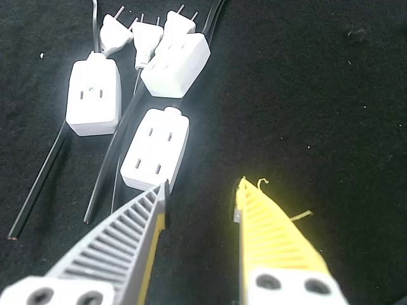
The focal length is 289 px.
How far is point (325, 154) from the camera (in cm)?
19.4
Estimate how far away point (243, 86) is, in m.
0.22
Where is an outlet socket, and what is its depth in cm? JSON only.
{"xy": [155, 149], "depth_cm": 16.4}
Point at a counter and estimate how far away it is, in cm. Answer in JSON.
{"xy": [318, 95], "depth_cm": 21.7}
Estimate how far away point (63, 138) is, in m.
0.19
